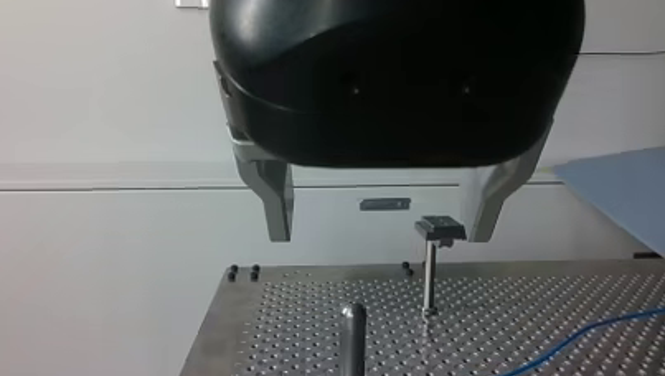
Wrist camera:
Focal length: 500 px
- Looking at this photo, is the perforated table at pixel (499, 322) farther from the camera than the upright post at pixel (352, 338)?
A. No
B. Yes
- B. Yes
